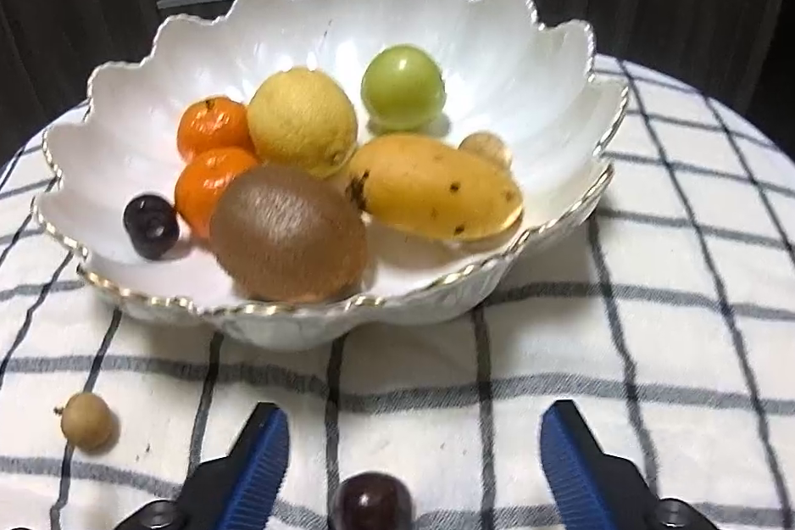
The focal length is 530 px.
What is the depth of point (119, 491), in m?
0.17
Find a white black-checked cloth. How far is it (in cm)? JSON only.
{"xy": [699, 319], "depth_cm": 21.7}
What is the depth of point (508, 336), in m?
0.22
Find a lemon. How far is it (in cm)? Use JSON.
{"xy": [303, 119], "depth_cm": 23.4}
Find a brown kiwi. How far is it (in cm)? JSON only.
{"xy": [289, 238], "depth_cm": 18.7}
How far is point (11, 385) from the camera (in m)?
0.20
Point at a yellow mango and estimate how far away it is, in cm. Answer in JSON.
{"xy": [426, 189], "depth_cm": 19.8}
